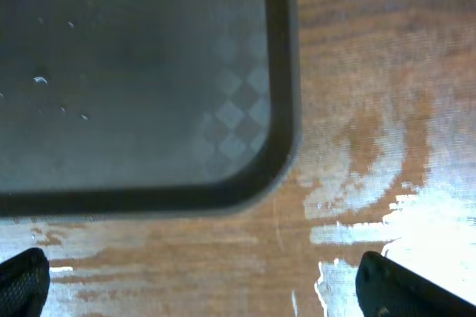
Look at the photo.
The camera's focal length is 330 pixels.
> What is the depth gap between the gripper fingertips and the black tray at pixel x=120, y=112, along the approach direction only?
Around 0.106 m to go.
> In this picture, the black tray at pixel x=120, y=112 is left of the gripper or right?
Left, as far as I can tell.
